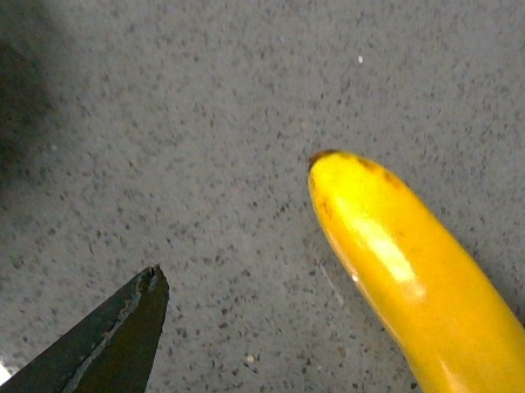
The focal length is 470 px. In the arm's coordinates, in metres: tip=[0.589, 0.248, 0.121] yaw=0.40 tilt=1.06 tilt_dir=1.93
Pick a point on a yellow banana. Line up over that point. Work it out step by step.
Yellow banana: at (489, 387)
Going straight down, the gripper lands at: (305, 344)
Gap right in the image: about 0.051 m
Gap up in the image: about -0.017 m
Image right, in the arm's axes = (cos(yaw), sin(yaw)) = (cos(0.40), sin(0.40)) = (0.921, 0.389)
Image up, in the arm's axes = (-sin(yaw), cos(yaw)) = (-0.389, 0.921)
Move = gap right * image right + gap up * image up = 0.051 * (0.921, 0.389) + (-0.017) * (-0.389, 0.921) = (0.054, 0.004) m
Target = tip + move = (0.589, 0.248) + (0.054, 0.004) = (0.643, 0.252) m
Length of the move = sqrt(0.054^2 + 0.004^2) = 0.054 m
Already lined up (within 0.02 m)? 0.054 >= 0.02, so no
